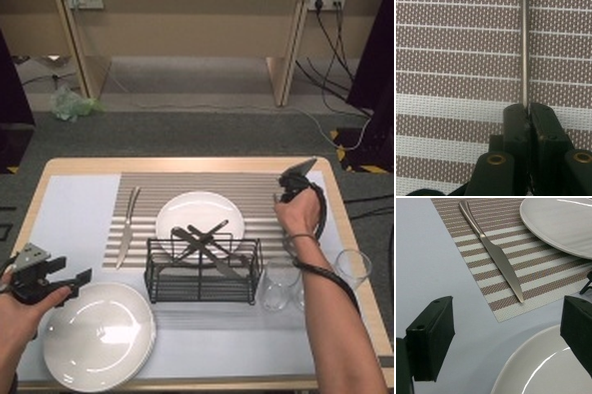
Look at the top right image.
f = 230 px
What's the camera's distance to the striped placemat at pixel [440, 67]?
12 centimetres
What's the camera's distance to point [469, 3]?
12 centimetres
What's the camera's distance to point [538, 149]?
7 centimetres
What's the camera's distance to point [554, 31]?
12 centimetres
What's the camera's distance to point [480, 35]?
12 centimetres
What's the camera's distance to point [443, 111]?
12 centimetres
